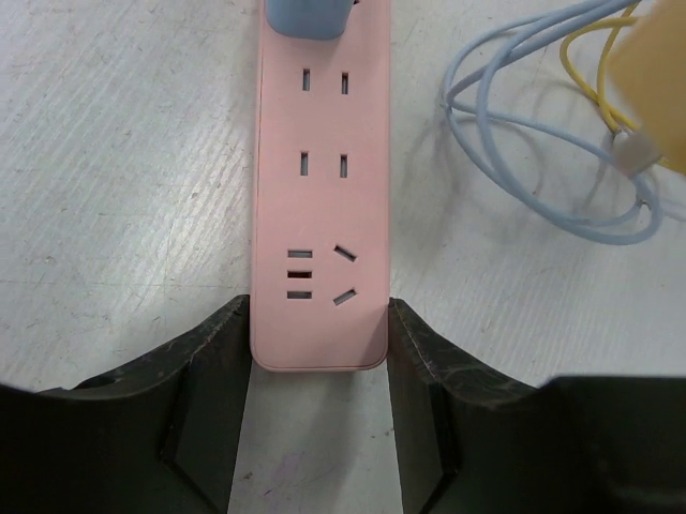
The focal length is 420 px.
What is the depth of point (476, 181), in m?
0.185
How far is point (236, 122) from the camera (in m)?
0.157
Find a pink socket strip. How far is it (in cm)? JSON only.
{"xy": [323, 163], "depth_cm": 13.3}
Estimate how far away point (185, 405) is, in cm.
7.9
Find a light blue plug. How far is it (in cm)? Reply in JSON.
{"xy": [296, 18], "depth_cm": 12.8}
